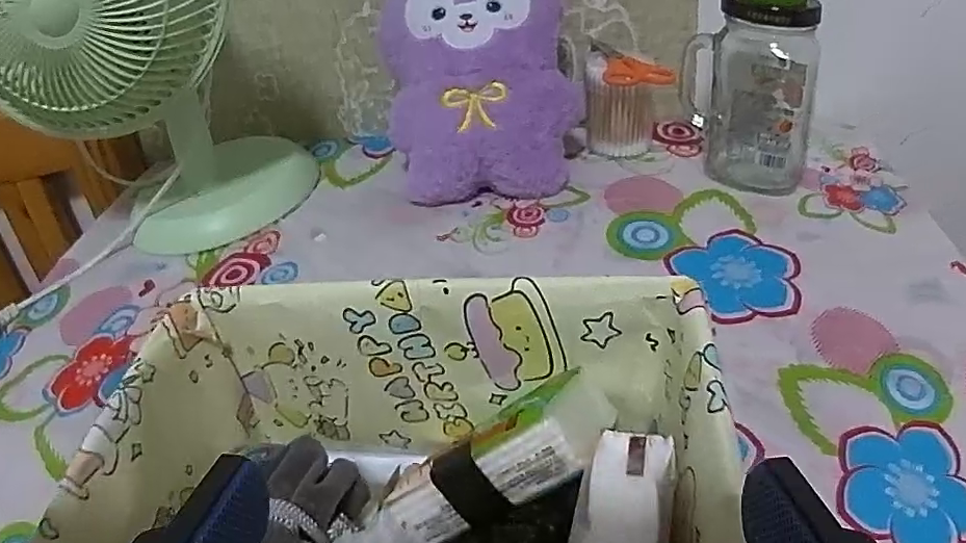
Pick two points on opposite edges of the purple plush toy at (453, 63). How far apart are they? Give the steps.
Real size ≈ 12.3 cm
Edges: (388, 70), (555, 53)
Size in pixels = √((555 - 388)² + (70 - 53)²) = 168 px
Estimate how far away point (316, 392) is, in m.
0.247
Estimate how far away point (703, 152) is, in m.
0.501
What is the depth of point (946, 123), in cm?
52.7
